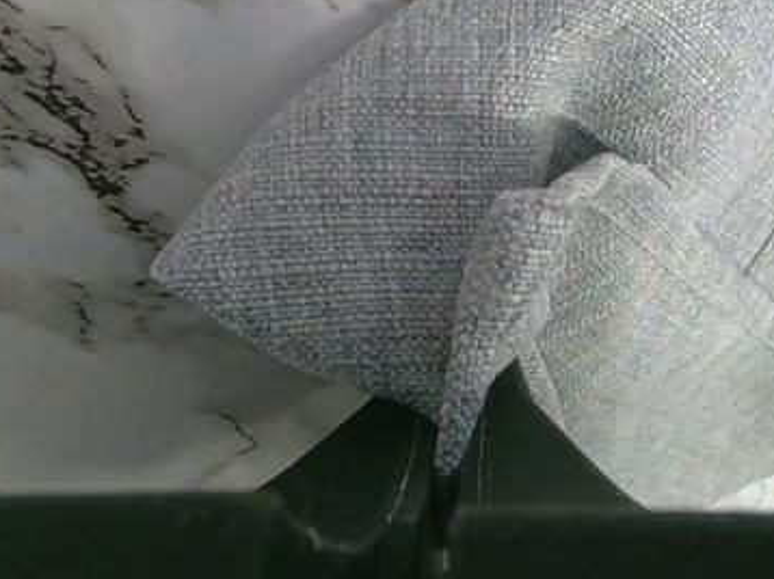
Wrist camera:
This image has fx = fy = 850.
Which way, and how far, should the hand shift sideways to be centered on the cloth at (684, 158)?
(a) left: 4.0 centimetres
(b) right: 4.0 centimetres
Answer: (b) right: 4.0 centimetres
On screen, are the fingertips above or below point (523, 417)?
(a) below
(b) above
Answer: (b) above
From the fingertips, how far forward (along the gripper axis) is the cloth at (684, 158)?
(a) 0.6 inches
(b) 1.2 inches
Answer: (b) 1.2 inches
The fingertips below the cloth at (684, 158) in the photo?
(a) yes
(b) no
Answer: (a) yes
